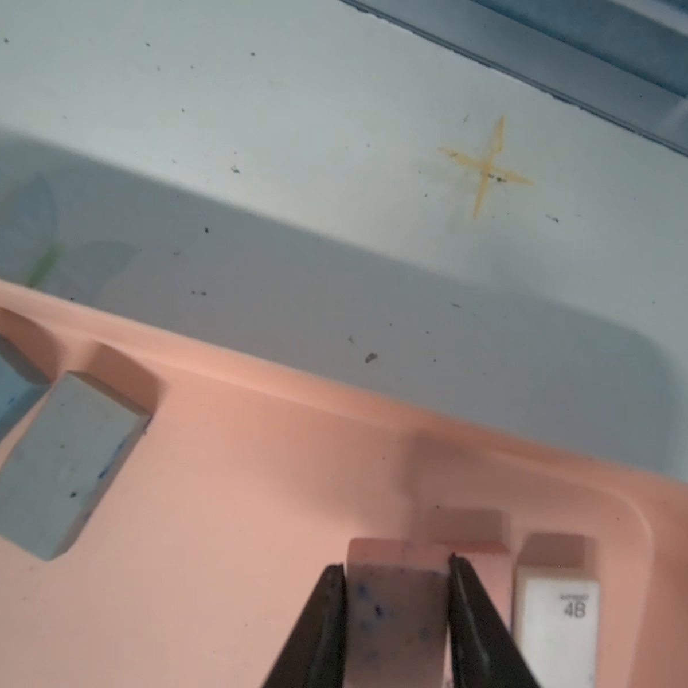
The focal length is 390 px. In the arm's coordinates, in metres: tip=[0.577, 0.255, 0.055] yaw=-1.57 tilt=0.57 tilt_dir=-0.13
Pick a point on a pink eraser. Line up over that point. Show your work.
Pink eraser: pixel (398, 574)
Going straight down, the gripper lands at: (387, 575)
Error right in the picture ≈ 0.001 m
Error up in the picture ≈ 0.005 m
Picture right, in the arm's axes = (cos(yaw), sin(yaw)) = (cos(-1.57), sin(-1.57)) = (0.001, -1.000)
Picture up, in the arm's axes = (-sin(yaw), cos(yaw)) = (1.000, 0.001)
Move = error right × picture right + error up × picture up = 0.001 × (0.001, -1.000) + 0.005 × (1.000, 0.001) = (0.005, -0.001) m
Target = tip + move = (0.577, 0.255) + (0.005, -0.001) = (0.582, 0.254) m
Distance to move = √(0.005² + (-0.001)²) = 0.005 m
Lined up before the move (within 0.02 m)? 0.005 < 0.02, so yes
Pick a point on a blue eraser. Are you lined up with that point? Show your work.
Blue eraser: pixel (43, 495)
Going straight down, the gripper lands at: (387, 575)
Error right in the picture ≈ -0.098 m
Error up in the picture ≈ 0.013 m
Picture right, in the arm's axes = (cos(yaw), sin(yaw)) = (cos(-1.57), sin(-1.57)) = (0.001, -1.000)
Picture up, in the arm's axes = (-sin(yaw), cos(yaw)) = (1.000, 0.001)
Move = error right × picture right + error up × picture up = -0.098 × (0.001, -1.000) + 0.013 × (1.000, 0.001) = (0.013, 0.098) m
Target = tip + move = (0.577, 0.255) + (0.013, 0.098) = (0.590, 0.353) m
Distance to move = √(0.013² + 0.098²) = 0.099 m
Lined up (within 0.02 m)? 0.099 ≥ 0.02, so no
